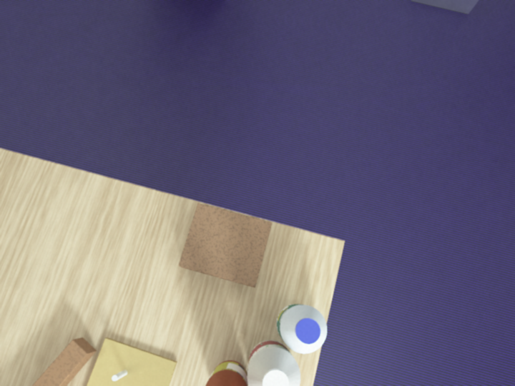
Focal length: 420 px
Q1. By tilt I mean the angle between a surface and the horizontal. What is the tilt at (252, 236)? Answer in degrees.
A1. 0

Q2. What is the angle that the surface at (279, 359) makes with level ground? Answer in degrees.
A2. 58

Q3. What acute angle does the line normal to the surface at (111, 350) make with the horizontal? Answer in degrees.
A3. 90

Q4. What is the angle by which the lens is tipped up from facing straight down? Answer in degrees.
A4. 14

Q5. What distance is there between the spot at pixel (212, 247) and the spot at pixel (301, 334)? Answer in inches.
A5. 8

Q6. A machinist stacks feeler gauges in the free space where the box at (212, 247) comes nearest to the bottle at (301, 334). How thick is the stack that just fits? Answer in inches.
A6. 2

